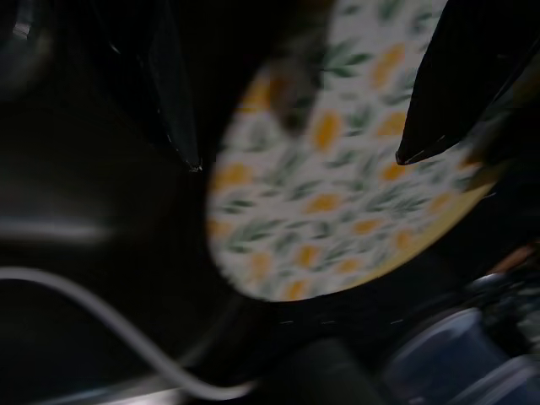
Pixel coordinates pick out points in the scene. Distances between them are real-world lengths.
<question>For the log: distance between the spot at 331,40 and the spot at 291,95?</question>
<answer>about 24 mm</answer>
<question>For the log: distance between the spot at 325,213 and the spot at 261,249?</question>
<answer>about 39 mm</answer>
<question>For the log: distance between the spot at 332,77 and the spot at 324,88?</question>
<answer>about 5 mm</answer>
